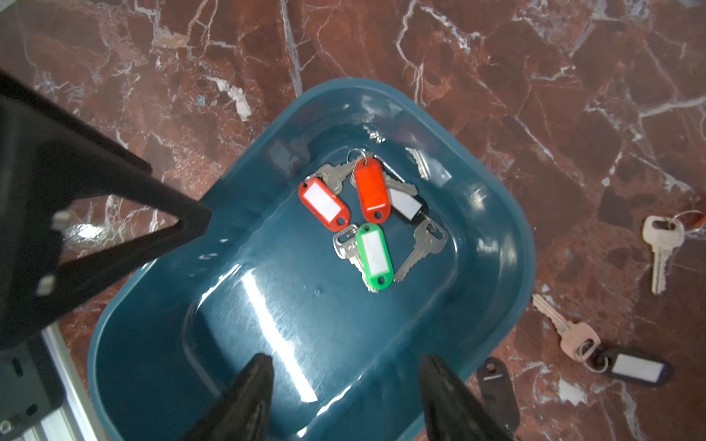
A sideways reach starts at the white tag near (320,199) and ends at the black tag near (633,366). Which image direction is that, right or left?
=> right
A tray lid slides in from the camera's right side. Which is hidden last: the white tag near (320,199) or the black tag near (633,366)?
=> the white tag
